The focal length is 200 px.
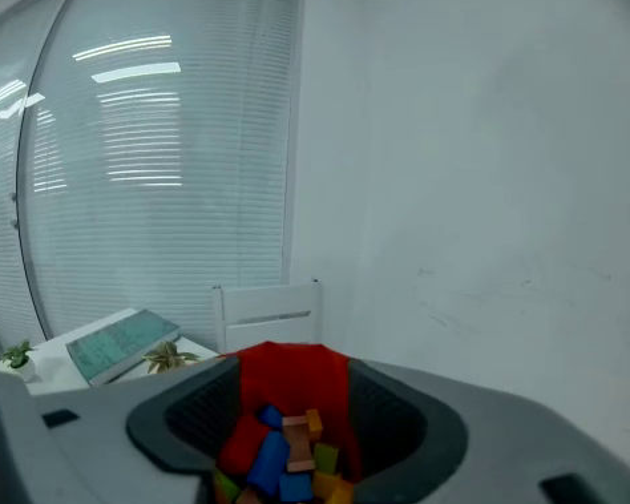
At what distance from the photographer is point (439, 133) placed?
0.41 m

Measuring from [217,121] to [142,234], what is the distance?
437 mm

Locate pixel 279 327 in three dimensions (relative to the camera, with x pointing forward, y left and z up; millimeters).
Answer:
(663, 120, -266)

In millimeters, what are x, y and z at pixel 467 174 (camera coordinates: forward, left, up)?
(364, -322, 163)

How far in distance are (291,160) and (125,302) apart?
76.9cm

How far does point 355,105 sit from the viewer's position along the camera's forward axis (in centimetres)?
63.6

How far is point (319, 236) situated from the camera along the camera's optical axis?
686 mm

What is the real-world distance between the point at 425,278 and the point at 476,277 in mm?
135

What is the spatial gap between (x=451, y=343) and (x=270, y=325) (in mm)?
532

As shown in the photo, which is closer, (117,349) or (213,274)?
(117,349)

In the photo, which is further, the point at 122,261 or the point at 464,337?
the point at 122,261

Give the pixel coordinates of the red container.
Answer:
(287, 377)

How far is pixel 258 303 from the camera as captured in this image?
24.15 inches

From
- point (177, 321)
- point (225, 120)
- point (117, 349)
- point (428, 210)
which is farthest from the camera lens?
point (177, 321)

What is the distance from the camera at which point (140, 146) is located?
458 millimetres

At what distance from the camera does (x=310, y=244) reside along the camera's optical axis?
26.79 inches

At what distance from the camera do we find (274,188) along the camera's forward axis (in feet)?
2.06

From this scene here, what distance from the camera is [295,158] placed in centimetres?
61.2
